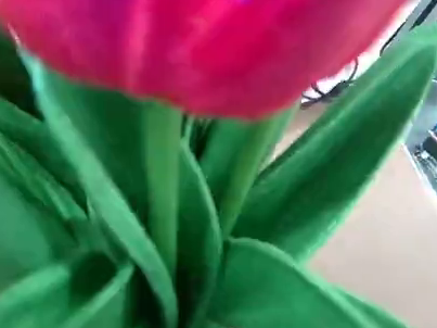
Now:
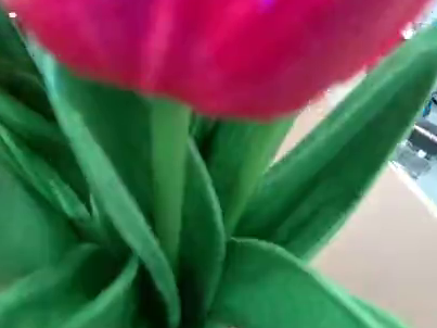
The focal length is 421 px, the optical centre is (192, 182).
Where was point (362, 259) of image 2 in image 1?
[393, 282]
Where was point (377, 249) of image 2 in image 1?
[408, 276]
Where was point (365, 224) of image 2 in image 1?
[403, 253]
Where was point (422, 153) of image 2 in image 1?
out of view
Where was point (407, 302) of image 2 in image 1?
[422, 326]
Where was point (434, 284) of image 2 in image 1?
out of view
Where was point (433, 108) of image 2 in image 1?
out of view
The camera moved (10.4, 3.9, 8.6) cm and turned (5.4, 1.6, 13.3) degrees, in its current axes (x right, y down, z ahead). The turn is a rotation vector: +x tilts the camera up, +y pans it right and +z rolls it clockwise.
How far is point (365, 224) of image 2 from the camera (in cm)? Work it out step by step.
Same point in image 1: (403, 253)
Lens distortion: small
With the camera's turn undone = (403, 253) rotated by (-5.4, -1.6, -13.3) degrees = (407, 243)
Disparity in x = 407 − 365 = 42 px
Pixels from centre = 407 − 192 = 215 px
Depth = (focal length × move right − pixels from centre × move ahead) / disparity = (421 × 10.4 − 215 × 8.6) / 42 = (4378.4 − 1849) / 42 = 2529.4 / 42 = 60.2 cm
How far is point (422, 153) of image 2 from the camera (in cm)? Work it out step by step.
Same point in image 1: out of view, so can't triangulate
Depth by eye ≈ 161.2 cm
